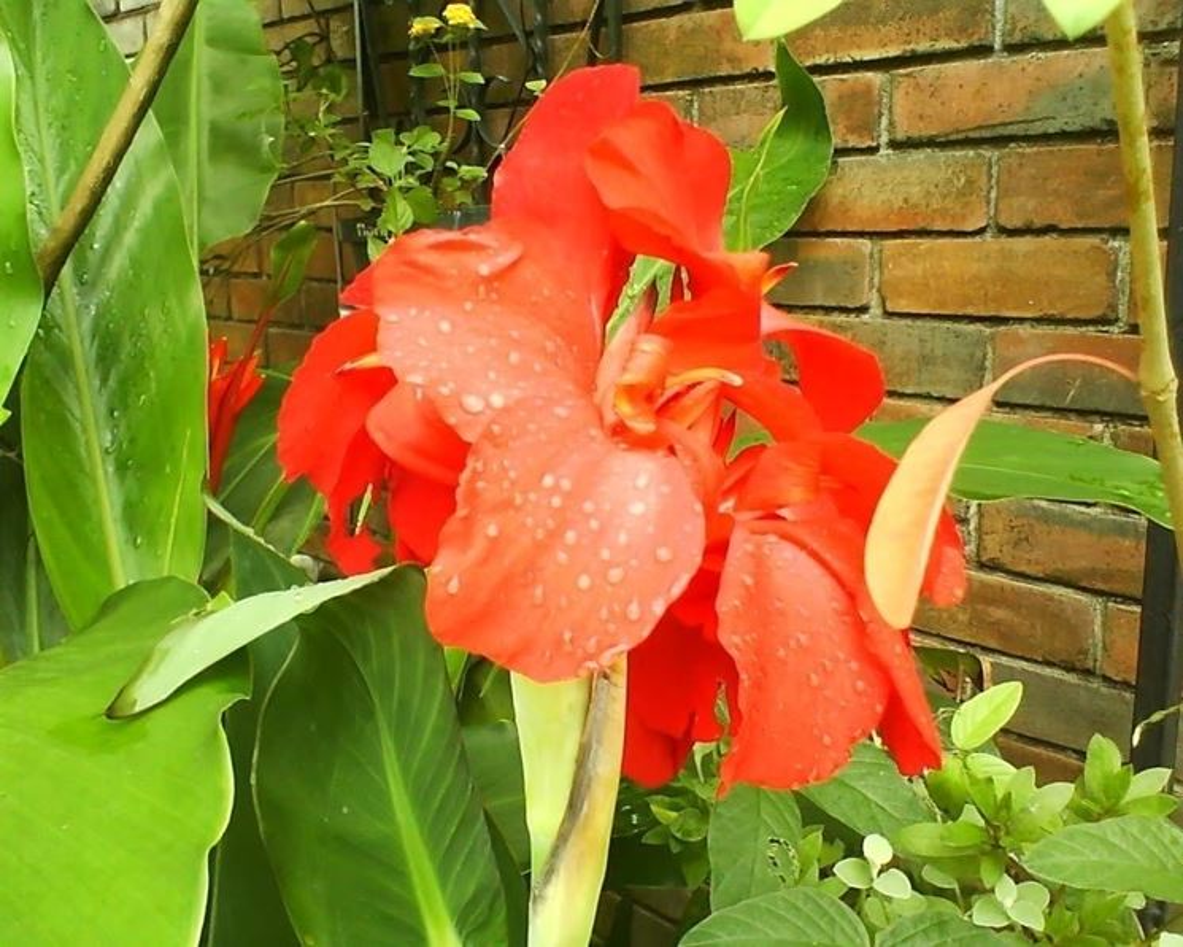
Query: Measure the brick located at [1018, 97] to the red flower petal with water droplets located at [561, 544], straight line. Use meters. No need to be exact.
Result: 0.84 m
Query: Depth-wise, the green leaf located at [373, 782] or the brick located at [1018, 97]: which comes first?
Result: The green leaf
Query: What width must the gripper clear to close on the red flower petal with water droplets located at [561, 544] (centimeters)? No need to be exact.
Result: 6 cm
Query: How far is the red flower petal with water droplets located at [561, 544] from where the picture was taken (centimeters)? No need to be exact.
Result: 49 cm
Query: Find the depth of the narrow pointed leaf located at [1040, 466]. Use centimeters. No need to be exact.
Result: 69 cm
